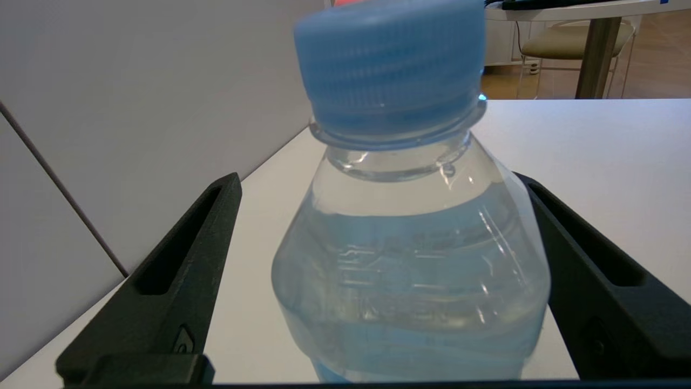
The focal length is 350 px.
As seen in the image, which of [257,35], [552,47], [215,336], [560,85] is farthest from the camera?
[560,85]

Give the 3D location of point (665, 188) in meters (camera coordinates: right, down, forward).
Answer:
(0.240, -0.008, 0.263)

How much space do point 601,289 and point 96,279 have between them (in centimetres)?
31.4

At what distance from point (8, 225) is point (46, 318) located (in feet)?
0.230

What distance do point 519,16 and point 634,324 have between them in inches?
39.66

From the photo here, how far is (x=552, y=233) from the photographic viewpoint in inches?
3.63

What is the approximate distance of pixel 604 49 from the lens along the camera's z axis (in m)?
1.038

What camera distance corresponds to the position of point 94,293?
0.262m

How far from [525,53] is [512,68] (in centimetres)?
51.2

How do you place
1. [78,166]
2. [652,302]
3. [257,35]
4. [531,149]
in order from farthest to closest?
[257,35]
[531,149]
[78,166]
[652,302]

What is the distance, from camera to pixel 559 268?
0.089 meters

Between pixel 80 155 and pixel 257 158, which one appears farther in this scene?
pixel 257 158

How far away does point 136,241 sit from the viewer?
0.942 ft

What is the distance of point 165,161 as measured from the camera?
30.3 centimetres

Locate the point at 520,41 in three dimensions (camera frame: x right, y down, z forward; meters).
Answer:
(1.101, -1.019, 2.238)

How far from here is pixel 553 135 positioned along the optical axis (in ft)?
1.165

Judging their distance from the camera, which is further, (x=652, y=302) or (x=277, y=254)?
(x=277, y=254)

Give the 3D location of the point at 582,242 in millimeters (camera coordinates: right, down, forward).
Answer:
(59, 11, 88)

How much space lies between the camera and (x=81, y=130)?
0.792ft

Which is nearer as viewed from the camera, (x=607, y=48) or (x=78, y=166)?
(x=78, y=166)

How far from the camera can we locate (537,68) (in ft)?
7.531

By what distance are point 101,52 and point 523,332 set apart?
0.329 meters

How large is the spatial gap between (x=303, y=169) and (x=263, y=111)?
0.295 feet
